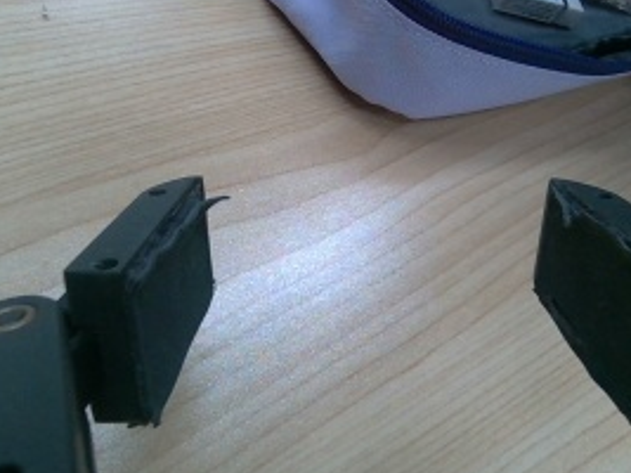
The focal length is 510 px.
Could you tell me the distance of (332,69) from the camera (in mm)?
180

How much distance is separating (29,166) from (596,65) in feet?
0.595

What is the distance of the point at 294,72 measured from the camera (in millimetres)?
186

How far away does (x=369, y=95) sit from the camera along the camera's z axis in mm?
175

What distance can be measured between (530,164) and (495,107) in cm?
2.6

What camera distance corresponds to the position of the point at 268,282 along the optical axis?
0.143 m

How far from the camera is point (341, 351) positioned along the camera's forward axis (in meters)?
0.139

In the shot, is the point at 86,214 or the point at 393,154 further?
the point at 393,154

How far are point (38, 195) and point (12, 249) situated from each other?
17 millimetres

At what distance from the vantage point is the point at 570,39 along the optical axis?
9.22 inches

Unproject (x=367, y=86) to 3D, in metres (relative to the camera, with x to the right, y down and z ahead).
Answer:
(0.018, -0.051, 0.173)

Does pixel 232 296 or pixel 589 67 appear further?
pixel 589 67

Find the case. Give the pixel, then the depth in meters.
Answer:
(433, 67), 0.160 meters

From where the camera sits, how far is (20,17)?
16.6 centimetres

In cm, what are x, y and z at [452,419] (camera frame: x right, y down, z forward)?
(3.7, 4.9, 13.7)

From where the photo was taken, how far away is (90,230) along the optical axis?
13.8cm

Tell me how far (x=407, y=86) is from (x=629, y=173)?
112 mm
